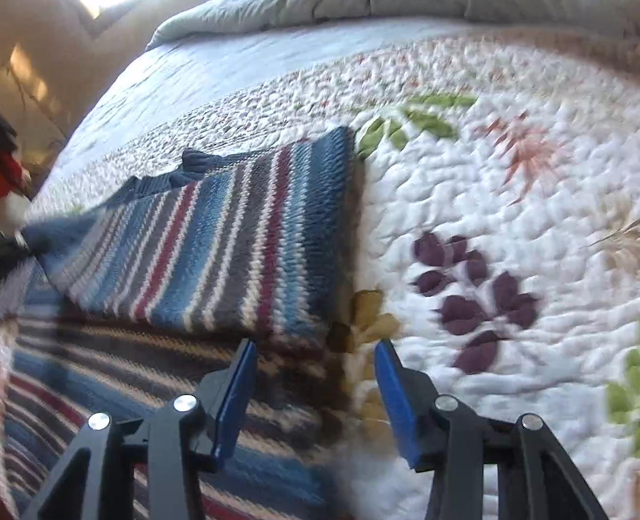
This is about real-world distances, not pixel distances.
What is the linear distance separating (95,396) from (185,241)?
16.1 centimetres

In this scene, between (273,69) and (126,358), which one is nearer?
(126,358)

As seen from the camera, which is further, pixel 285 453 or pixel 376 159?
pixel 376 159

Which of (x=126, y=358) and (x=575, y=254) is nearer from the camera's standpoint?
(x=575, y=254)

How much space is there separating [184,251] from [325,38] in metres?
0.495

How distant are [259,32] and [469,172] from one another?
2.445 feet

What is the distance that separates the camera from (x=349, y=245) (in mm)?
199

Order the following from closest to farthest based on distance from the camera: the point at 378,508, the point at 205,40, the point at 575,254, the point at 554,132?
the point at 378,508 < the point at 575,254 < the point at 554,132 < the point at 205,40

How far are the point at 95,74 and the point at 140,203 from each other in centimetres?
240.4

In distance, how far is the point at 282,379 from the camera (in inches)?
6.05

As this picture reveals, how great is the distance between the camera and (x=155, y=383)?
17.5 centimetres

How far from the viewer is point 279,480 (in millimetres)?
122

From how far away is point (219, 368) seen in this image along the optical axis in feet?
0.544

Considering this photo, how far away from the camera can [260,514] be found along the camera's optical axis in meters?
0.114

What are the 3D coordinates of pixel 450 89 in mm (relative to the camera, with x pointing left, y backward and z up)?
(-131, -250, 173)

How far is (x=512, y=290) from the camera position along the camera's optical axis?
0.145 metres

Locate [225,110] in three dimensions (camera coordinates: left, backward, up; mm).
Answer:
(139, -394, 222)

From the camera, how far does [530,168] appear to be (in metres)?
0.181

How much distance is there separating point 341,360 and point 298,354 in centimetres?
2.5

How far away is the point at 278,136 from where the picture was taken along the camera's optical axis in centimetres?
30.6

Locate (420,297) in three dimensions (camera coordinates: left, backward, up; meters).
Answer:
(-0.057, -0.164, -0.021)

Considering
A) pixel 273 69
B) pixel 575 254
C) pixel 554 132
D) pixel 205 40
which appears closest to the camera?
pixel 575 254

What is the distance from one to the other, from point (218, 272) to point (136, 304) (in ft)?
0.270
